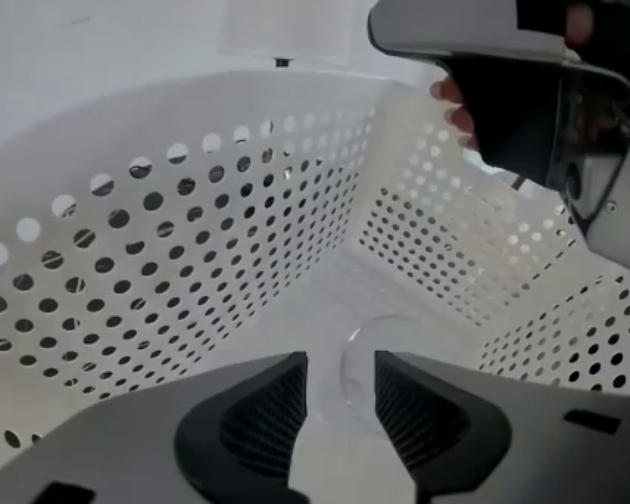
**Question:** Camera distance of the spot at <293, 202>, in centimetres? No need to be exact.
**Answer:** 16 centimetres.

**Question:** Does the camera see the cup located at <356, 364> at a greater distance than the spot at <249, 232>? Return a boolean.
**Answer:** True

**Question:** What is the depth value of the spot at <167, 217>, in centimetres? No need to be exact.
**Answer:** 9 centimetres.

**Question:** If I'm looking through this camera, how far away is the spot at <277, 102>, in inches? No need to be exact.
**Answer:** 4 inches.

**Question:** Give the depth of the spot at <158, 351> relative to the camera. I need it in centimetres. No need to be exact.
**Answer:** 13 centimetres.

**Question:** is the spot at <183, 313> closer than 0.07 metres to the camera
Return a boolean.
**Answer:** False

